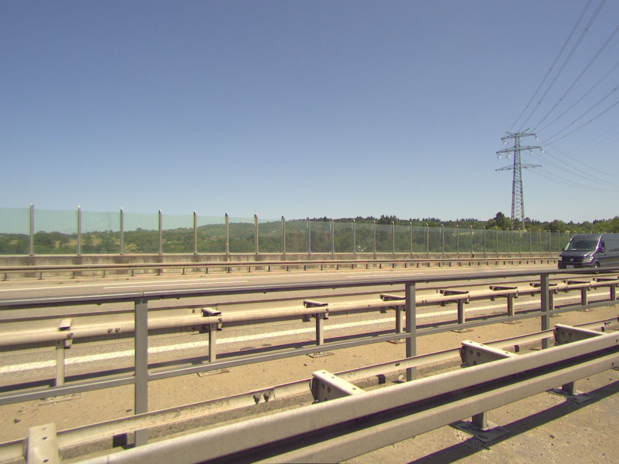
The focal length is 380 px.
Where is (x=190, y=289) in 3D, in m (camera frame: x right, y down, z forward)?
(-4.13, 1.89, 13.15)

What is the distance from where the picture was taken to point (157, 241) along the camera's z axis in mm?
21898

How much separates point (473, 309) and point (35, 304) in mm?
10583

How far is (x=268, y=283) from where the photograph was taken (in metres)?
14.9

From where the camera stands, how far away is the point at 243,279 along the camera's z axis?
17118 mm

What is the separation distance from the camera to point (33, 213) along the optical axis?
18956 millimetres

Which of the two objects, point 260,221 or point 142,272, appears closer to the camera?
point 142,272

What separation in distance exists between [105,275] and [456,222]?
29.3 meters

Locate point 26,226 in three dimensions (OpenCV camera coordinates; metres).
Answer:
(-13.92, -0.24, 18.75)

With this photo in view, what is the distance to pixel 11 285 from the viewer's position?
1493cm

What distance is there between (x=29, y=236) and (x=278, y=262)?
43.5 ft

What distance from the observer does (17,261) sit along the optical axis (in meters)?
18.5

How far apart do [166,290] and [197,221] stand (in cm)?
1079

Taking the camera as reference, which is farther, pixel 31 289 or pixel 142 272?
pixel 142 272

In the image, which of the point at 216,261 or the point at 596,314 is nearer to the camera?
the point at 596,314

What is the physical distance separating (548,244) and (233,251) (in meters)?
37.7

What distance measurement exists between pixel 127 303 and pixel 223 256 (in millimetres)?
13912

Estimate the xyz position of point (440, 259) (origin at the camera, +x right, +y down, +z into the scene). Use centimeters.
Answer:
(1168, 237, 3404)

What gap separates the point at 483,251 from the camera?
122 feet

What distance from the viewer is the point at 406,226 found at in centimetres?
3236

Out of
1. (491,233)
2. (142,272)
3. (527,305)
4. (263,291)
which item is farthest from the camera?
(491,233)

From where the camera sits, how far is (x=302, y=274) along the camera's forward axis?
20574 mm

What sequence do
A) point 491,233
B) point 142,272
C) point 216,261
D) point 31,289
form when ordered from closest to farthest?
1. point 31,289
2. point 142,272
3. point 216,261
4. point 491,233
